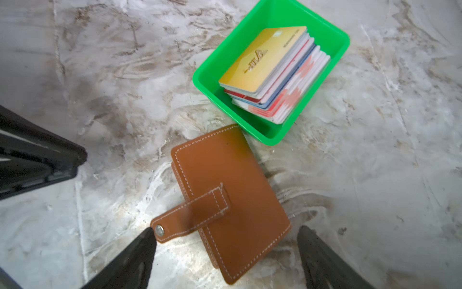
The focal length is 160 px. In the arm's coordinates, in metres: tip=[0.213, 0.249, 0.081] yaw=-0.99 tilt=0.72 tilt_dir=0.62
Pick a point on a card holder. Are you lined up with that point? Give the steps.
Card holder: pixel (231, 207)
Spot straight below the gripper: (230, 225)
Gap right in the picture ≈ 0.002 m
Gap up in the picture ≈ 0.012 m
Picture right, in the arm's axes = (cos(yaw), sin(yaw)) = (cos(-0.99), sin(-0.99)) = (0.549, -0.836)
Picture up, in the arm's axes = (-sin(yaw), cos(yaw)) = (0.836, 0.549)
Move = gap right × picture right + gap up × picture up = 0.002 × (0.549, -0.836) + 0.012 × (0.836, 0.549) = (0.011, 0.005) m
Goal = tip + move = (0.213, 0.249) + (0.011, 0.005) = (0.224, 0.254) m
Length of the move = √(0.011² + 0.005²) = 0.012 m
Lined up (within 0.02 m)? 0.012 < 0.02, so yes
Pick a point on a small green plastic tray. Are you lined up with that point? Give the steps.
Small green plastic tray: pixel (273, 13)
Spot straight below the gripper: (230, 225)
Gap right in the picture ≈ 0.047 m
Gap up in the picture ≈ 0.200 m
Picture right, in the arm's axes = (cos(yaw), sin(yaw)) = (cos(-0.99), sin(-0.99)) = (0.549, -0.836)
Picture up, in the arm's axes = (-sin(yaw), cos(yaw)) = (0.836, 0.549)
Move = gap right × picture right + gap up × picture up = 0.047 × (0.549, -0.836) + 0.200 × (0.836, 0.549) = (0.193, 0.071) m
Goal = tip + move = (0.213, 0.249) + (0.193, 0.071) = (0.406, 0.320) m
Length of the move = √(0.193² + 0.071²) = 0.206 m
Lined up (within 0.02 m)? 0.206 ≥ 0.02, so no
